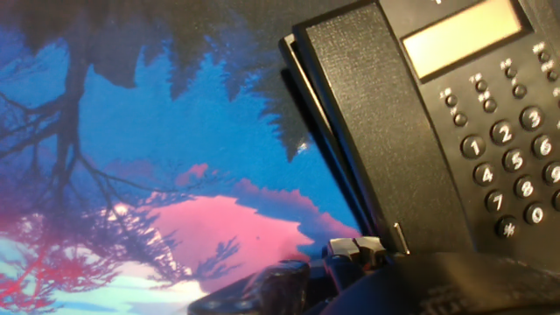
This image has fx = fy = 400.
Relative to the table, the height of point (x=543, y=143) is 4.0 cm.
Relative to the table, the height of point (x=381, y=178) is 6.2 cm.
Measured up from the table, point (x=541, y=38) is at 4.7 cm.
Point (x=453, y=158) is 4.3 cm above the table.
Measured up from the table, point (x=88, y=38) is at 0.0 cm.
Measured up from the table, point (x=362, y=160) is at 6.5 cm.
